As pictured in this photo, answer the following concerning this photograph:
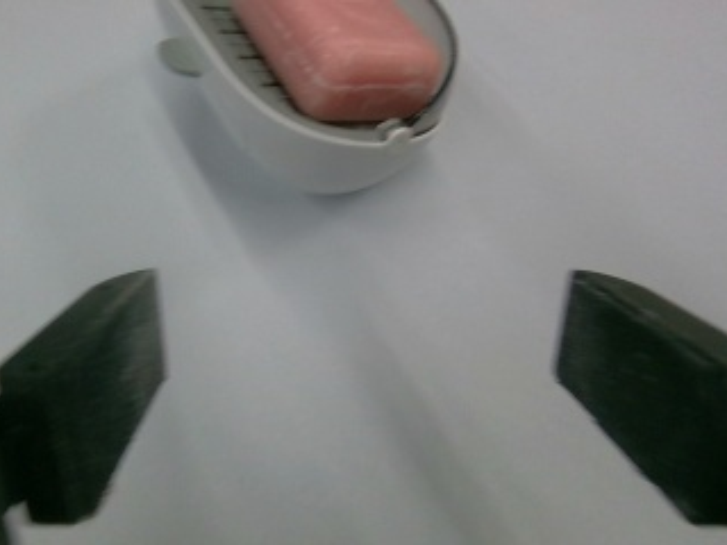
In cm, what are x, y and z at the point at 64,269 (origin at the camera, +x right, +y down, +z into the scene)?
(-12.0, -0.1, 18.8)

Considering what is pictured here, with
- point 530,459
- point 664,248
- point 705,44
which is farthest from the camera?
point 705,44

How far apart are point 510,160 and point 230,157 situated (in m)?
0.119

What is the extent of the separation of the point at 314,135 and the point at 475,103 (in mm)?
101

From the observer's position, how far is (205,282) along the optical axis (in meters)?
0.186

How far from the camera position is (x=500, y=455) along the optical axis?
0.162 metres

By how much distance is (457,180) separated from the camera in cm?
20.7

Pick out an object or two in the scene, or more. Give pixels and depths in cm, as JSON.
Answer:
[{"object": "soap bar", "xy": [341, 53], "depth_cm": 15.3}, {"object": "soap dish", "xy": [296, 126], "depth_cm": 15.4}]

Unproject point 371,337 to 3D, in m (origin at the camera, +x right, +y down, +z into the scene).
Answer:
(0.002, 0.023, 0.178)

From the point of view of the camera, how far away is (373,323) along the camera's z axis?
181 millimetres

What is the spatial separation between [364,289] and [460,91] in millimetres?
107

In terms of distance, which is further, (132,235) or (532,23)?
(532,23)

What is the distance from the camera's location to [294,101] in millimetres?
162

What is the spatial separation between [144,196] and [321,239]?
0.261 feet

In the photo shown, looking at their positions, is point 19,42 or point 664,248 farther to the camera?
point 19,42

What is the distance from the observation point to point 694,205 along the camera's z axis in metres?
0.202

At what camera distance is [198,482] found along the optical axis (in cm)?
15.6

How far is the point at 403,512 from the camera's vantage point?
154 mm
